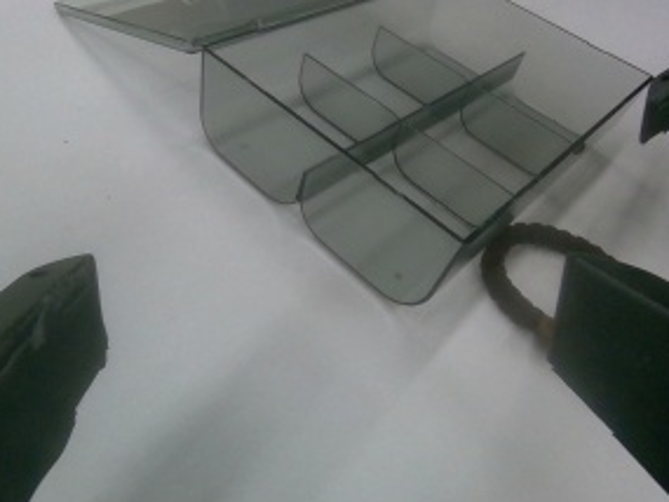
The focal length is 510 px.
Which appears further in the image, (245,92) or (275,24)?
(275,24)

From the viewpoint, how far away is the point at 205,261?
0.591ft

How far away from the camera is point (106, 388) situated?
0.143 m

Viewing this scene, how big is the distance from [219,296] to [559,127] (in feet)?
0.730

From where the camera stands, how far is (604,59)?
0.270m

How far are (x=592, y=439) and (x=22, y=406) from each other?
0.174m

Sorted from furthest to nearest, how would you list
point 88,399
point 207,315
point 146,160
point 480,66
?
1. point 480,66
2. point 146,160
3. point 207,315
4. point 88,399

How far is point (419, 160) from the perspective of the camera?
22.2 centimetres

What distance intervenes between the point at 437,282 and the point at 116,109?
160 mm

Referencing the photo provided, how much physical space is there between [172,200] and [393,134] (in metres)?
0.097

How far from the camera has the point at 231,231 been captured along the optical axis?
0.192 meters

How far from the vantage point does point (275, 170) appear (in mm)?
195

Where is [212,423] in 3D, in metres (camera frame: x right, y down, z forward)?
(-0.036, 0.050, 0.145)

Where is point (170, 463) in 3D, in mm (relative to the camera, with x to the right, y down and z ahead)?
(-45, 58, 135)

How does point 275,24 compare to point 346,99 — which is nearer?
point 275,24

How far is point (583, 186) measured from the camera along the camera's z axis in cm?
27.0

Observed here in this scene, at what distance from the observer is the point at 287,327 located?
0.564 ft

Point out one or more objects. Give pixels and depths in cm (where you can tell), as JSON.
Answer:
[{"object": "box", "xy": [343, 209], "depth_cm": 17.9}, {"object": "hair tie", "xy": [515, 268]}]
